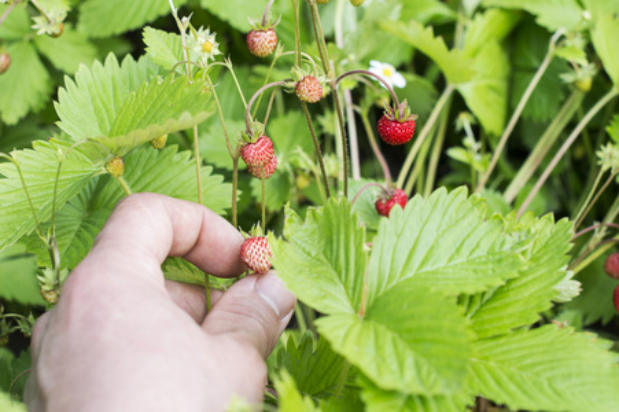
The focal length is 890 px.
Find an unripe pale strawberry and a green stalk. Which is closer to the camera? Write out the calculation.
Unripe pale strawberry: pixel (257, 254), depth ≈ 30.9 cm
Green stalk: pixel (519, 109), depth ≈ 45.8 cm
Comparison: 30.9 < 45.8
Closer to the camera: unripe pale strawberry
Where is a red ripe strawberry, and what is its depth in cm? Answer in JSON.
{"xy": [397, 125], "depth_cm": 31.9}
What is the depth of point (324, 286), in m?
0.286
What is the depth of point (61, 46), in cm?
46.3
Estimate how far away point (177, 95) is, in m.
0.318
